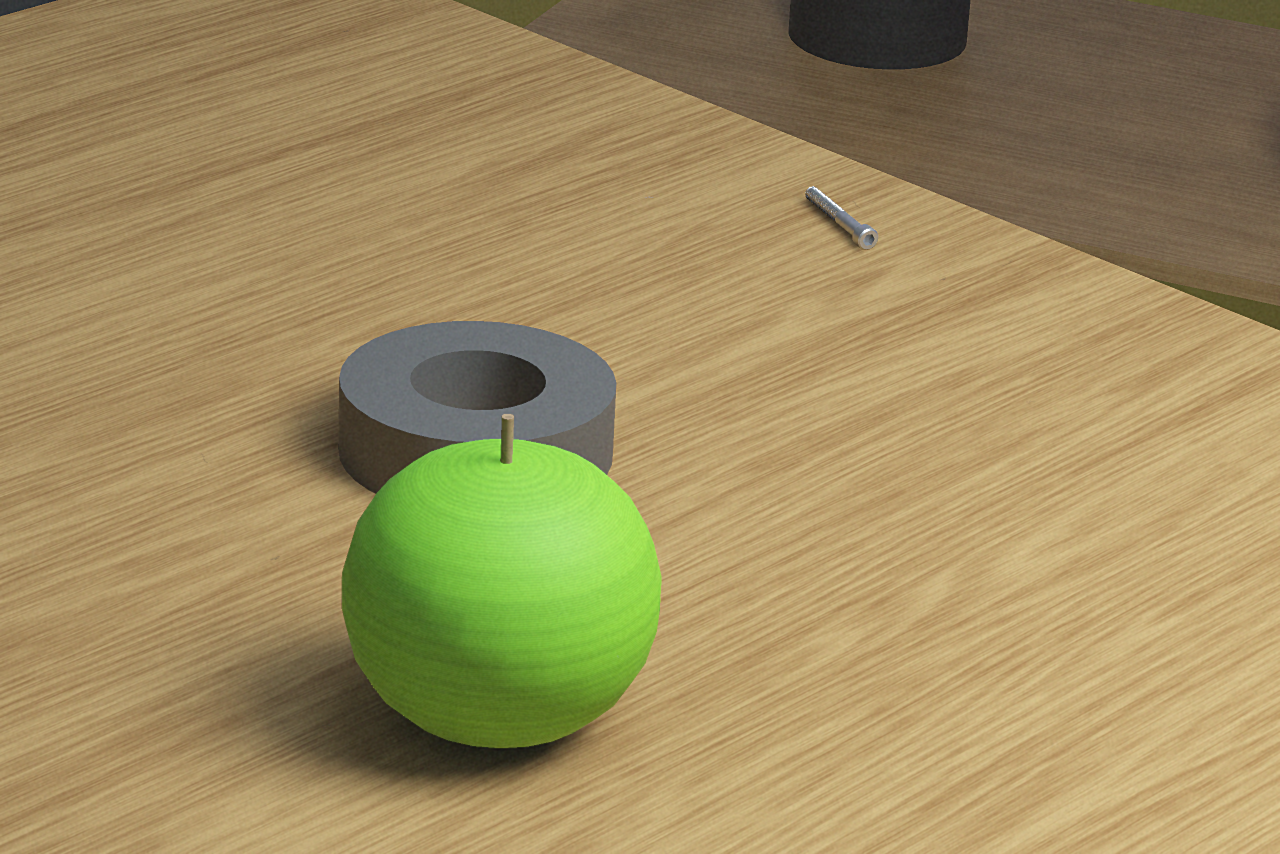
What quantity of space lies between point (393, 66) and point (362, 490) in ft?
0.88

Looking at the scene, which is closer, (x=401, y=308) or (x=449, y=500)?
(x=449, y=500)

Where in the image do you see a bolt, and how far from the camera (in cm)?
(842, 218), 105.2 cm

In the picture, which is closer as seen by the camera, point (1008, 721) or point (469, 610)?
point (469, 610)

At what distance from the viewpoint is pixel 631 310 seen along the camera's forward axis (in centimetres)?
100.4

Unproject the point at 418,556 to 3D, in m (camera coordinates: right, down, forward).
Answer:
(-0.044, 0.026, 0.778)

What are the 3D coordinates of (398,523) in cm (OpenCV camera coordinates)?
(-4.8, 1.9, 78.5)

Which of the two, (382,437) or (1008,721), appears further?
(382,437)

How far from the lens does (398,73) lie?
1.14 meters

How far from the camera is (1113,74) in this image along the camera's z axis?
6.136 ft

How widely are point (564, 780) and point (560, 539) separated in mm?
54

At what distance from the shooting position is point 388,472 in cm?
90.1

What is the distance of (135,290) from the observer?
3.281 feet

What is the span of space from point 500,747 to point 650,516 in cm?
11.9

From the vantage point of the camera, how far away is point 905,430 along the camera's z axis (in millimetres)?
949

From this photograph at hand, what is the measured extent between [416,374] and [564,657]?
163mm

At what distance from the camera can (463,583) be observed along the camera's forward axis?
0.77 metres

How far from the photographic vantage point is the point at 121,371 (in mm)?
958
